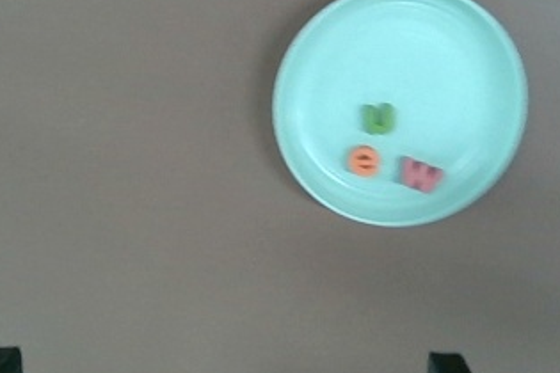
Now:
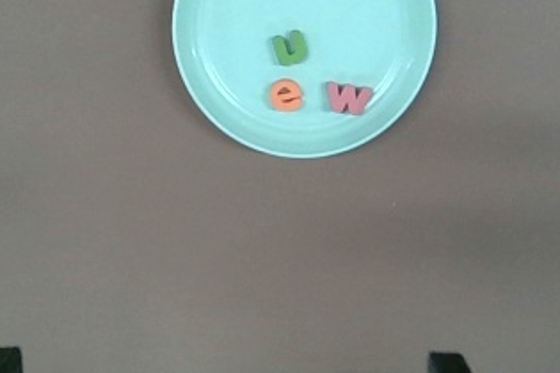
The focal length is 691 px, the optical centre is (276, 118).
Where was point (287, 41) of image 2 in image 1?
[377, 112]
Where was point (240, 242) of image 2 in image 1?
[286, 286]
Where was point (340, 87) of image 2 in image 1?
[415, 164]
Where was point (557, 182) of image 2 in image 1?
out of view
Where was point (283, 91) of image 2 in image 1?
[362, 157]
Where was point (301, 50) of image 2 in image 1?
[388, 123]
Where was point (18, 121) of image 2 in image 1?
[104, 132]
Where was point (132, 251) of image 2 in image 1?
[181, 274]
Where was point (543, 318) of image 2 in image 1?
out of view
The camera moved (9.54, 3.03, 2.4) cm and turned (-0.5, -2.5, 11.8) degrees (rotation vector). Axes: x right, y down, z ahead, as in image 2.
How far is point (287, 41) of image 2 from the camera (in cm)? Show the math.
Same point in image 1: (377, 112)
Lens distortion: small
With the camera's turn undone = (377, 112) rotated by (0.5, 2.5, -11.8) degrees = (404, 82)
Disparity in x = 404 - 287 = 117 px
Pixels from centre = 404 - 276 = 128 px
Depth = (focal length · move right - pixels from centre · move ahead) / disparity = (691 · 9.54 - 128 · 2.4) / 117 = (6592.14 - 307.2) / 117 = 6284.94 / 117 = 53.7 cm
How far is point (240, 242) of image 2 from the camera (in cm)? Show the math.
Same point in image 1: (286, 286)
Lens distortion: small
With the camera's turn undone = (286, 286) rotated by (0.5, 2.5, -11.8) degrees = (350, 271)
Disparity in x = 350 - 240 = 110 px
Pixels from centre = 350 - 276 = 74 px
Depth = (focal length · move right - pixels from centre · move ahead) / disparity = (691 · 9.54 - 74 · 2.4) / 110 = (6592.14 - 177.6) / 110 = 6414.54 / 110 = 58.3 cm
